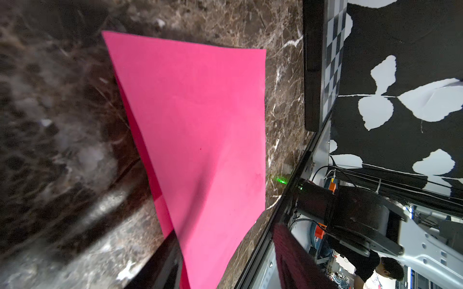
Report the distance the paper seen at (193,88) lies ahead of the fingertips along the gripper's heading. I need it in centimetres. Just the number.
5.6

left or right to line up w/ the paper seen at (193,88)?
left

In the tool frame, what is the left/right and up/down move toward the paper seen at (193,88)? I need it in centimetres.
2.4 to the left, then 6.7 up

